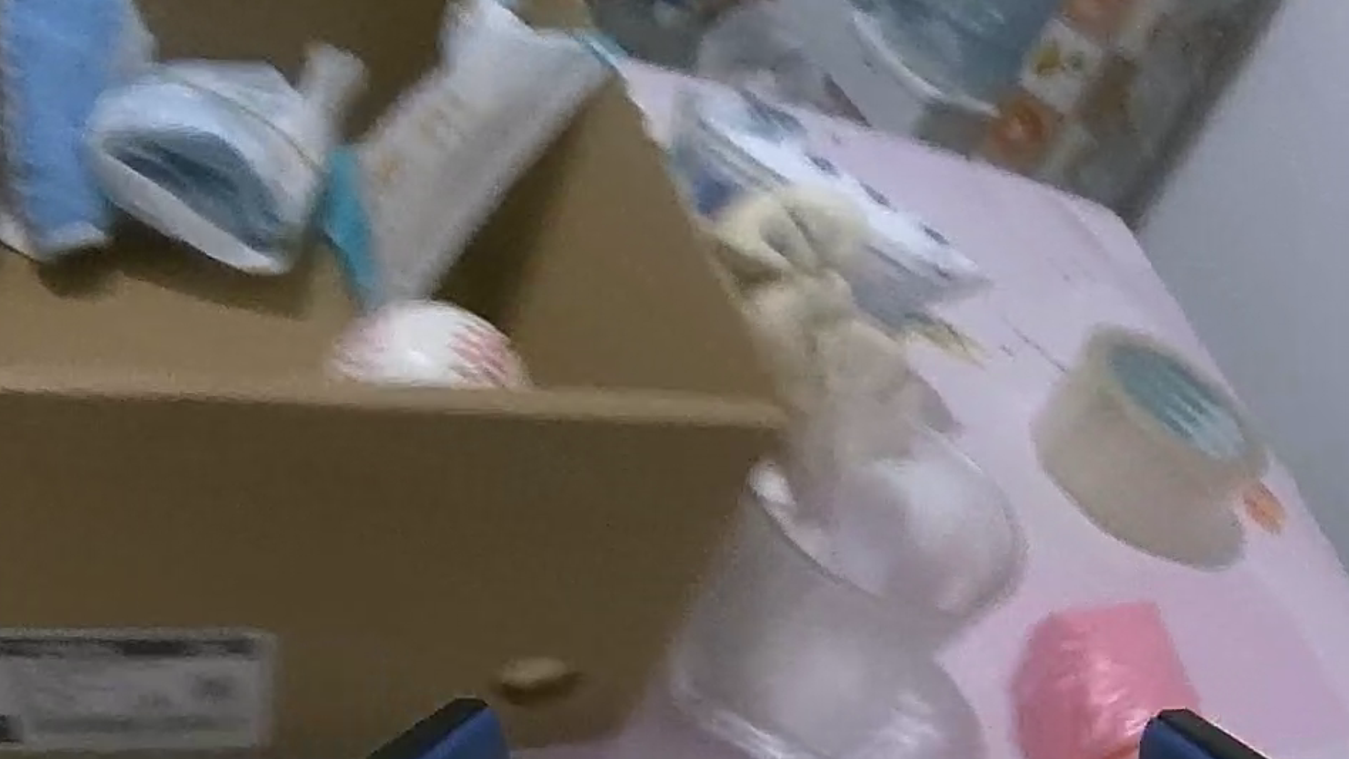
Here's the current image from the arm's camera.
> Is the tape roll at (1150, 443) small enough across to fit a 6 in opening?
Yes
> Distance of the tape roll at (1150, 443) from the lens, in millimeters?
417 mm
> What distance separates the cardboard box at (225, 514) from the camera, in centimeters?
15.7 cm
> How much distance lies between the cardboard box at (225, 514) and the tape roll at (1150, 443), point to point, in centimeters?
34.7 cm
